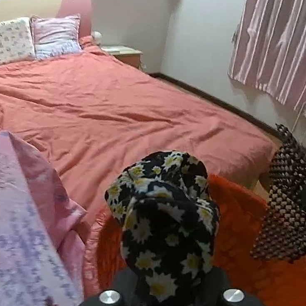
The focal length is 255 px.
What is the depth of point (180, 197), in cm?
8.9
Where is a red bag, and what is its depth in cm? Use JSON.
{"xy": [281, 281], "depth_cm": 30.8}
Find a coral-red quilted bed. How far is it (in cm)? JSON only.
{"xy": [90, 115], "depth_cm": 100.4}
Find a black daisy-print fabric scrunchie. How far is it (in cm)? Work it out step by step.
Position in the image: (165, 215)
Opposite edges: (123, 258), (218, 229)
Span in pixels = sqrt((218 - 123)**2 + (258 - 229)**2) = 99 px
Actual span ~ 3.5 cm
Depth = focal length * actual span / span in pixels = 255 * 3.5 / 99 = 9.0 cm
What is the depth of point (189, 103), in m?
1.249
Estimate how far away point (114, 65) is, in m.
1.602
